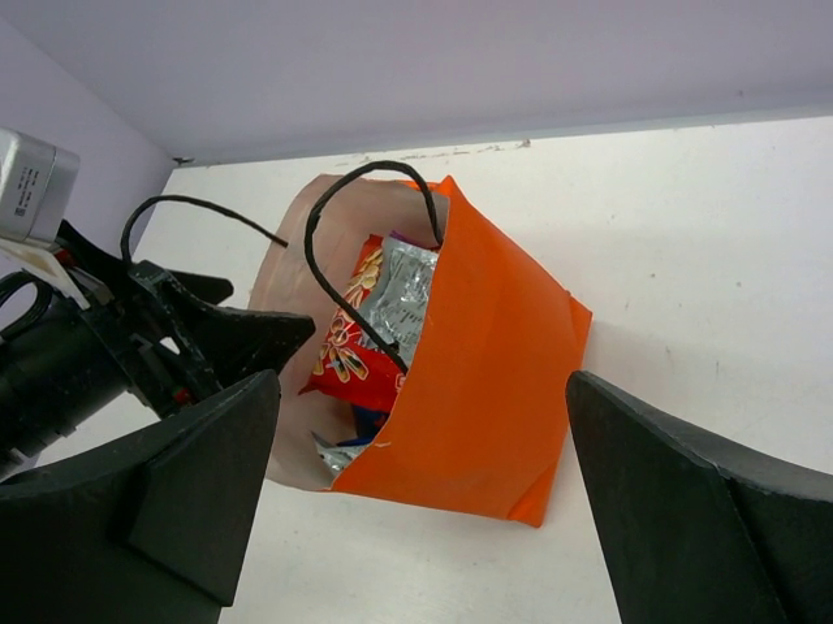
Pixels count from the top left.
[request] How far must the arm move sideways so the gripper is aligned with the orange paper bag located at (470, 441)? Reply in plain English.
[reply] About 2.8 cm to the right, I think.
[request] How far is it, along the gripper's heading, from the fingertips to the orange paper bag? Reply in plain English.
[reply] Approximately 6.3 cm.
